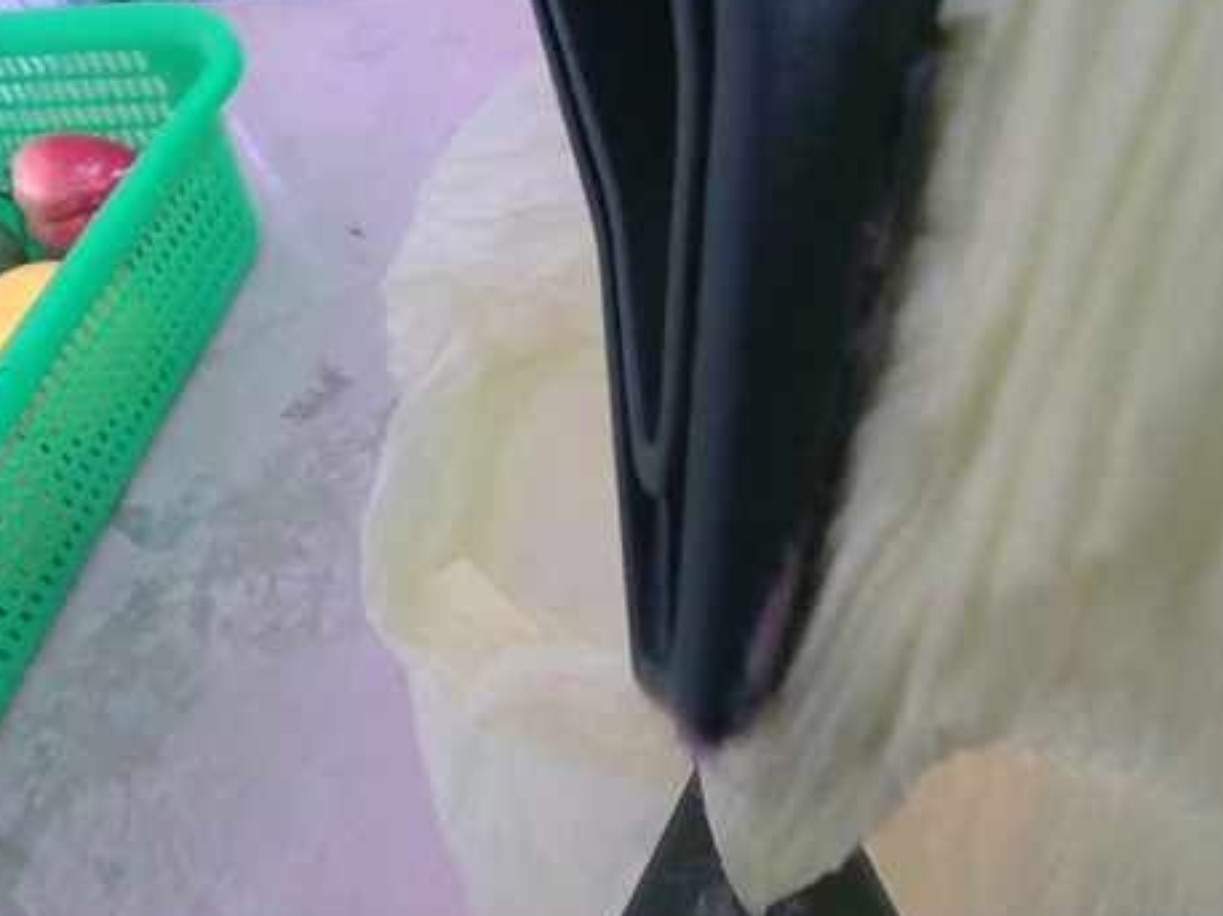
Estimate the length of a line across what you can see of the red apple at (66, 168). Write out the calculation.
Physical size ≈ 4.9 cm
Endpoints: (24, 225), (90, 138)
Size in the image = √((90 - 24)² + (225 - 138)²) = 109 px
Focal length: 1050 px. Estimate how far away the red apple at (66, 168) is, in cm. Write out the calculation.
Depth = focal length × physical size / size in the image = 1050 × 4.9 / 109 = 47.2 cm
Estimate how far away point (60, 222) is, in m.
0.463
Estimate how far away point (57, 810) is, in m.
0.338
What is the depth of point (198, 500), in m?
0.408
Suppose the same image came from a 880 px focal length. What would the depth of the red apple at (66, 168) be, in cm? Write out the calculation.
Depth = focal length × physical size / size in the image = 880 × 4.9 / 109 = 39.6 cm
